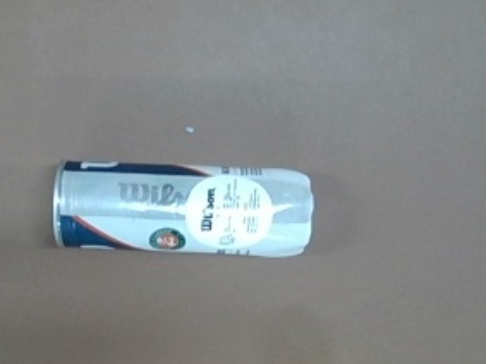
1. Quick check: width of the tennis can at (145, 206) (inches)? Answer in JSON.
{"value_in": 2.8}
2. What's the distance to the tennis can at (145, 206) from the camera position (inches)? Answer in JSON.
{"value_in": 21.0}
